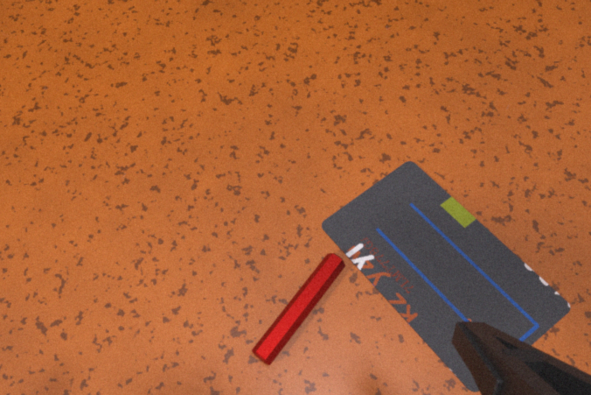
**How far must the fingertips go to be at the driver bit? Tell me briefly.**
Looks like 8.6 cm.

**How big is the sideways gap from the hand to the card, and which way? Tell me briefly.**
I'd say 8.7 cm to the right.

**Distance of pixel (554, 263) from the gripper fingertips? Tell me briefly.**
Roughly 16.0 cm.

